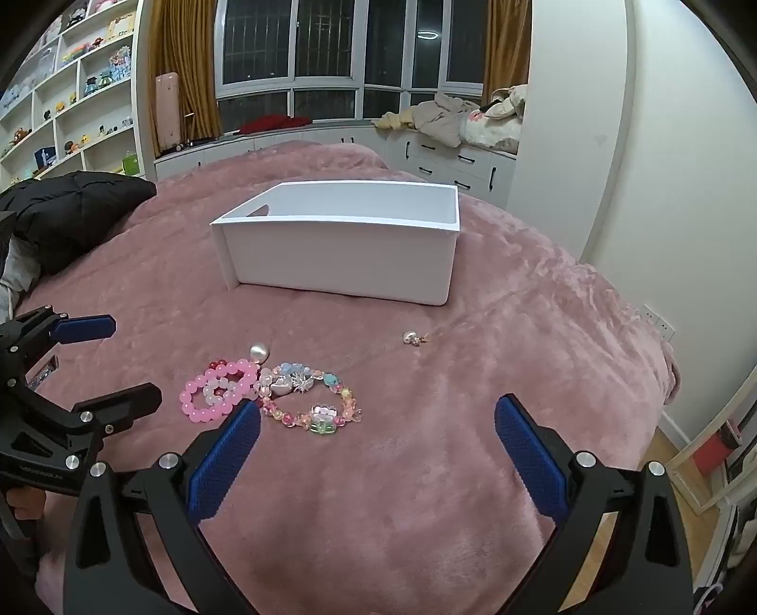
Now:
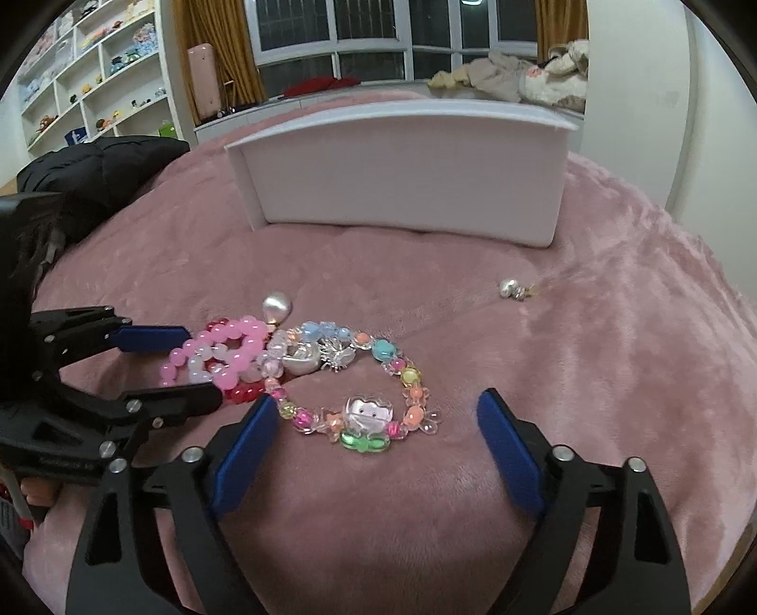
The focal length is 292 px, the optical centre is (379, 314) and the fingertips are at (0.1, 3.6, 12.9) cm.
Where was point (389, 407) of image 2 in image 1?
[334, 409]
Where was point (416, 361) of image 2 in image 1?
[349, 385]
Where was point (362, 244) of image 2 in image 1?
[312, 309]
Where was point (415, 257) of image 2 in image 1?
[347, 319]
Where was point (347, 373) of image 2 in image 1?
[309, 394]
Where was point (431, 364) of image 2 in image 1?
[357, 386]
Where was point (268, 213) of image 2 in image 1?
[240, 277]
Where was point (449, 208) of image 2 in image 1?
[372, 282]
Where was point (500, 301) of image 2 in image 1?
[403, 347]
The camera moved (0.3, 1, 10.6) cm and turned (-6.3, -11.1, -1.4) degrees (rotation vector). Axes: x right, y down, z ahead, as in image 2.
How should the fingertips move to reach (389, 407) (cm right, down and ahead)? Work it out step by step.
Match in image 1: (334, 409)
Lens distortion: too large to triangulate
Depth by eye ≈ 11.8 cm
Right of the camera = (x − centre x) × depth / focal length = (389 − 379) × 11.8 / 292 = 0.4 cm
Down from the camera = (y − centre y) × depth / focal length = (407 − 314) × 11.8 / 292 = 3.8 cm
Offset = (right, down, depth) − fingertips = (0.4, 3.8, 11.8) − (0.1, 3.6, 12.9) = (0.3, 0.2, -1.1) cm
Between the fingers? yes
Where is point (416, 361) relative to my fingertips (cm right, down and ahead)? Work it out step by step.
Match in image 1: (349, 385)
Lens distortion: too large to triangulate
Depth by eye ≈ 13.8 cm
Right of the camera = (x − centre x) × depth / focal length = (416 − 379) × 13.8 / 292 = 1.7 cm
Down from the camera = (y − centre y) × depth / focal length = (361 − 314) × 13.8 / 292 = 2.2 cm
Offset = (right, down, depth) − fingertips = (1.7, 2.2, 13.8) − (0.1, 3.6, 12.9) = (1.6, -1.4, 0.9) cm
Between the fingers? maybe
